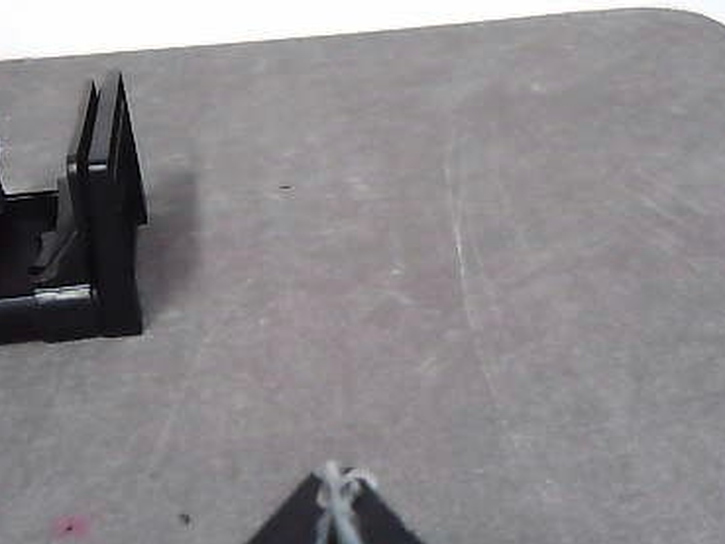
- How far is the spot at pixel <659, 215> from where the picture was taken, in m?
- 0.457 metres
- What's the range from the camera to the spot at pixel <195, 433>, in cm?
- 32.1 centimetres
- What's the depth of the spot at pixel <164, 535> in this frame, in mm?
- 277 millimetres
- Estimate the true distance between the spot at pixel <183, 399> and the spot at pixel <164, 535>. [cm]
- 6.9 centimetres
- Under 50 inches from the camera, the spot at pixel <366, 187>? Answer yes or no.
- Yes
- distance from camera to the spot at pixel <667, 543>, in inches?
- 10.7 inches
